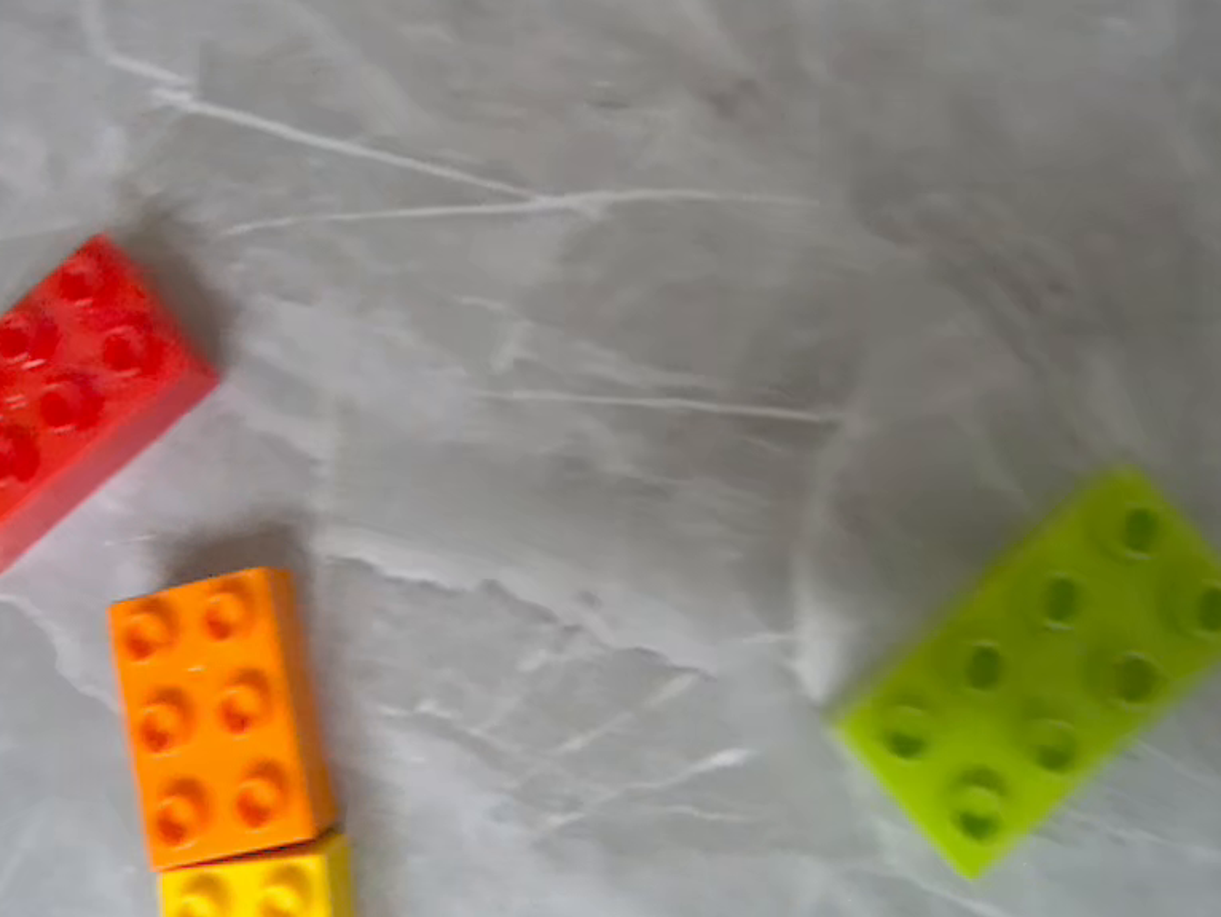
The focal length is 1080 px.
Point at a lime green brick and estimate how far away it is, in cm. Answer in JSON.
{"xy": [1094, 624], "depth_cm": 17.8}
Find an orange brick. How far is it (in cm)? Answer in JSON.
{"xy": [233, 777], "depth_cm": 19.9}
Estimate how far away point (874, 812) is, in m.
0.20
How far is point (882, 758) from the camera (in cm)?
18.1
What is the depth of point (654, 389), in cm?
21.1
